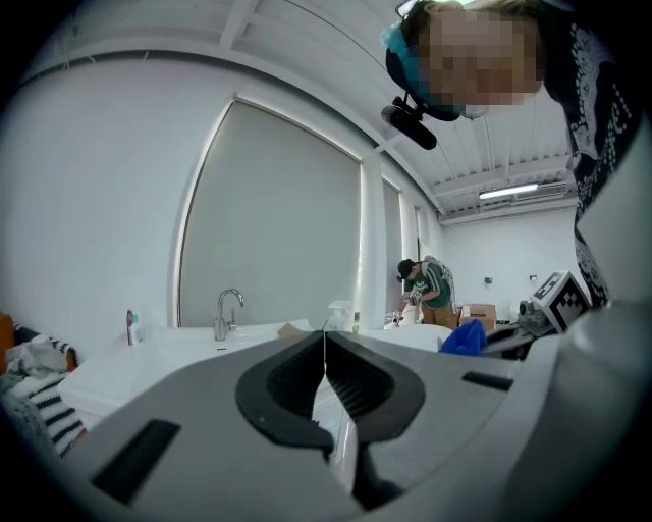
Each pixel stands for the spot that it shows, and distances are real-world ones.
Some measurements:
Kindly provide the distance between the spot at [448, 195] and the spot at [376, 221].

roughly 2.45 m

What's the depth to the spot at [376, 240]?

roughly 1.56 m

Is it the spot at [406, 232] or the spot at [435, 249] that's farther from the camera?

the spot at [435, 249]

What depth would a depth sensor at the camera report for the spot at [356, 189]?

roughly 1.68 m

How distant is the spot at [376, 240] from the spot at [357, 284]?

roughly 0.52 m

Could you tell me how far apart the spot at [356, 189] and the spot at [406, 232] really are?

roughly 1.31 m

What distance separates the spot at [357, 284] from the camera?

roughly 1.60 m

